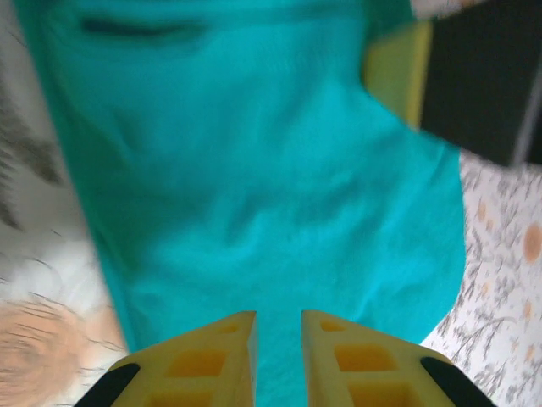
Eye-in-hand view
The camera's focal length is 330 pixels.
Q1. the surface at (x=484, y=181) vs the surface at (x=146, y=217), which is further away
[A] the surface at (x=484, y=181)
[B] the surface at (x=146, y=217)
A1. [A]

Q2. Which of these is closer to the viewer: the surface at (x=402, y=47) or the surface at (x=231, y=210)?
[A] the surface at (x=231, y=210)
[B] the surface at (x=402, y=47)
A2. [B]

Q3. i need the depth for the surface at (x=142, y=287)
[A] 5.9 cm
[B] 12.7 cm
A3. [B]

